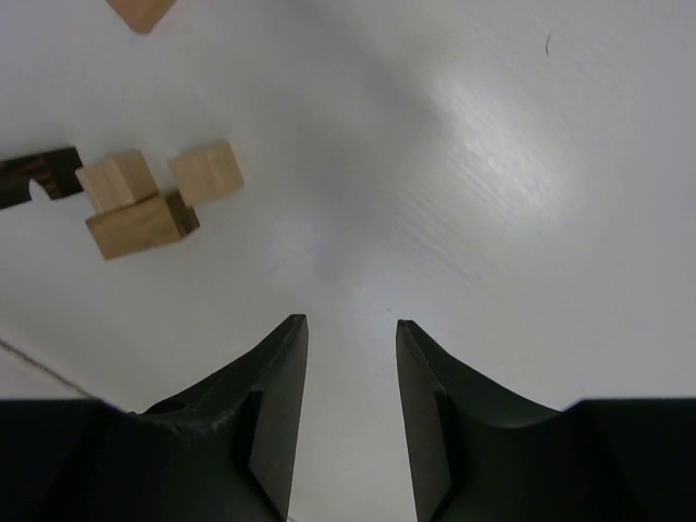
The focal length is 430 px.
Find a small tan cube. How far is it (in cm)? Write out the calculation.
Location: (207, 173)
Edge pixels: (178, 184), (236, 164)
Apparent size = √((236 - 178)² + (184 - 164)²) = 61 px
True size ≈ 3.8 cm
Depth = focal length · true size / apparent size = 430 · 3.8 / 61 = 26.8 cm
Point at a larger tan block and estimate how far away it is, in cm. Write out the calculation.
Location: (158, 222)
Edge pixels: (96, 242), (192, 210)
Apparent size = √((192 - 96)² + (242 - 210)²) = 101 px
True size ≈ 6.4 cm
Depth = focal length · true size / apparent size = 430 · 6.4 / 101 = 27.2 cm
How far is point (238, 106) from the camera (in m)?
0.265
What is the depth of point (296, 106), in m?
0.262
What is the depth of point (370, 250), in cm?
29.5
